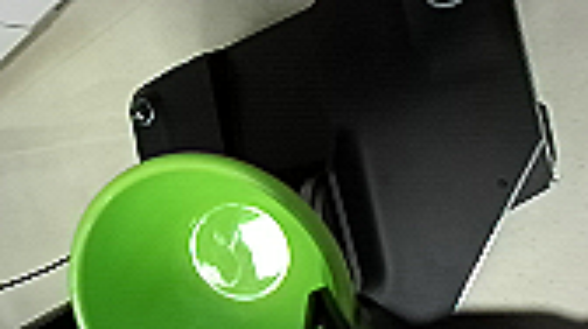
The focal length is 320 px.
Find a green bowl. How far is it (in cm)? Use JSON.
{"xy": [204, 250], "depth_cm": 17.5}
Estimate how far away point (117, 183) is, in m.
0.143
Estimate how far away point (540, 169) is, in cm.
34.0
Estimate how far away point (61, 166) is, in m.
1.318
